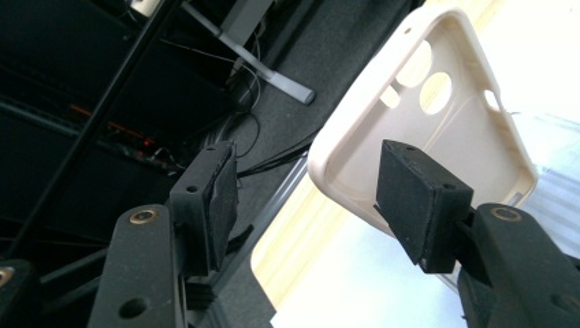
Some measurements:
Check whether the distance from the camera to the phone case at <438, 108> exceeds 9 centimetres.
Yep.

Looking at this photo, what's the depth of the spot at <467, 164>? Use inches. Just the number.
6.4

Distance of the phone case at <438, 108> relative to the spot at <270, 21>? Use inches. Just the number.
77.7

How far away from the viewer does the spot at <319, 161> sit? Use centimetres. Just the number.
10.8

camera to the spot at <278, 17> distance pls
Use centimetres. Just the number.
183.6

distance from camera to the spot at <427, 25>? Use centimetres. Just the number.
9.9

